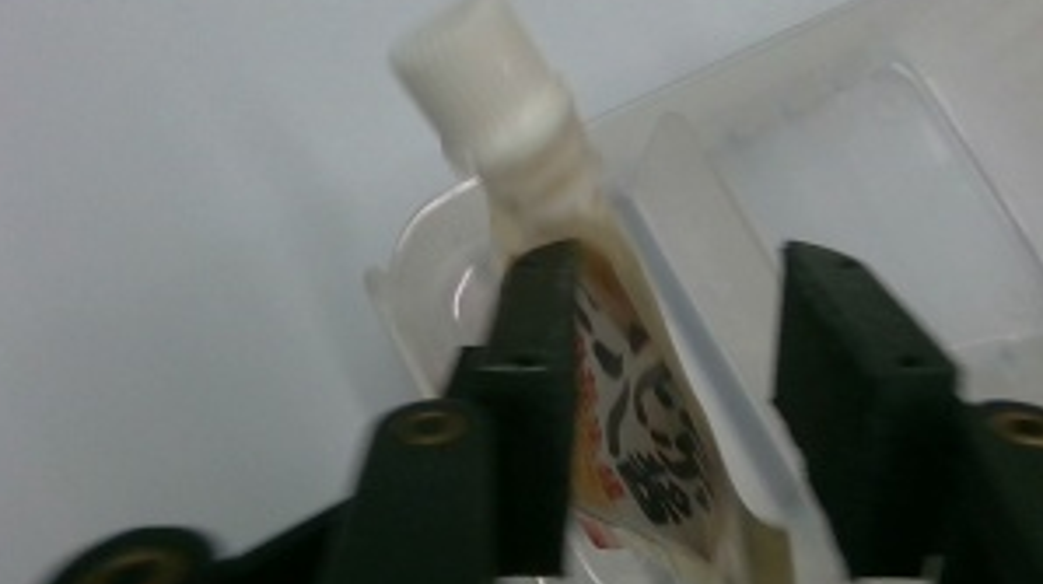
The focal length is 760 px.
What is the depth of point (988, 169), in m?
0.291
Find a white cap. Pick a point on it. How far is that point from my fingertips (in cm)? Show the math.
Where the fingertips would meet: pixel (675, 298), depth: about 11.2 cm
White cap: pixel (484, 89), depth: about 8.4 cm
Forward = object depth - fingertip depth = 8.4 - 11.2 = -2.8 cm
Right of the fingertips: about -2.3 cm
Down from the fingertips: about -2.5 cm
Straight-line distance = sqrt(forward^2 + right^2 + down^2) = sqrt((-2.8)^2 + (-2.3)^2 + (-2.5)^2) = 4.4 cm
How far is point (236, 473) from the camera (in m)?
0.224
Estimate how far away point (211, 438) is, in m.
0.225
